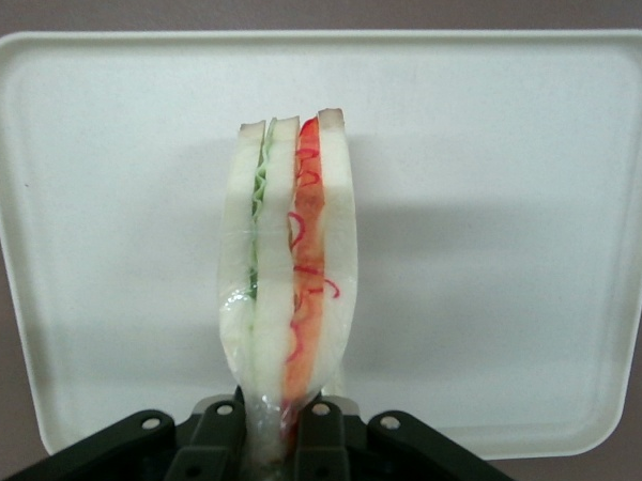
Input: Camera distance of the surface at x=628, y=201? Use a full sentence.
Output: The distance from the camera to the surface at x=628, y=201 is 25.2 centimeters.
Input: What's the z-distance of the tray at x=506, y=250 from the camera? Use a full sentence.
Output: The tray at x=506, y=250 lies at roughly 25.5 centimeters from the camera.
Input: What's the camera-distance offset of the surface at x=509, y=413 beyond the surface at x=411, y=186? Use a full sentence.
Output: The difference in camera distance, the surface at x=509, y=413 minus the surface at x=411, y=186, is 3.8 centimeters.
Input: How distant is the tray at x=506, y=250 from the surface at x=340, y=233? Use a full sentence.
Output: As the crow flies, the surface at x=340, y=233 to the tray at x=506, y=250 is 16.0 centimeters.
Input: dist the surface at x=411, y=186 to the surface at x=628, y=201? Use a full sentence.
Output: The distance from the surface at x=411, y=186 to the surface at x=628, y=201 is 13.4 centimeters.
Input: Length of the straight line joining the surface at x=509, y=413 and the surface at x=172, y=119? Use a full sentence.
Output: The surface at x=509, y=413 and the surface at x=172, y=119 sit about 28.6 centimeters from each other.
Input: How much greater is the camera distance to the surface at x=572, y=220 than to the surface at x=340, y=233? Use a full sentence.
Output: The depth of the surface at x=572, y=220 exceeds that of the surface at x=340, y=233 by 11.6 centimeters.
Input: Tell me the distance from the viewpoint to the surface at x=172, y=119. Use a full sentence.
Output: The surface at x=172, y=119 sits 22.9 centimeters from the camera.
